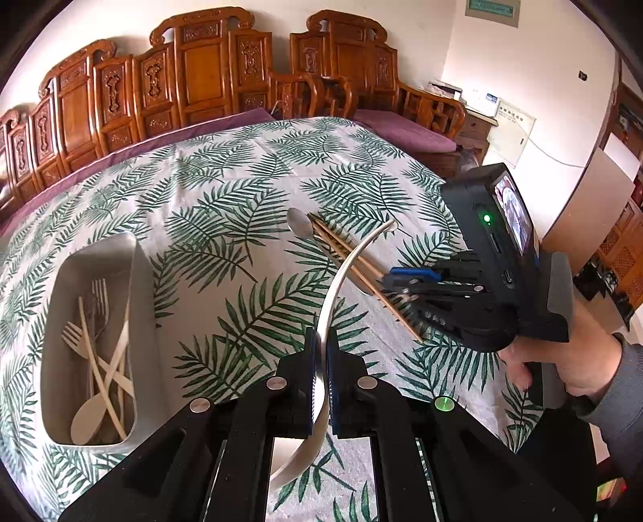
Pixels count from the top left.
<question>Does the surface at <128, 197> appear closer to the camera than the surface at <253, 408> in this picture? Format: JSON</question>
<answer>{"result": false}</answer>
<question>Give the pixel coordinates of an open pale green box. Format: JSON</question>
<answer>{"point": null}</answer>
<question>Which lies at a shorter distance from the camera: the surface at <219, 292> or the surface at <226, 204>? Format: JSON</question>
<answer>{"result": "surface at <219, 292>"}</answer>
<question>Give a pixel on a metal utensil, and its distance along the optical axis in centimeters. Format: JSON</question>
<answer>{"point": [300, 224], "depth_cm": 29.3}</answer>
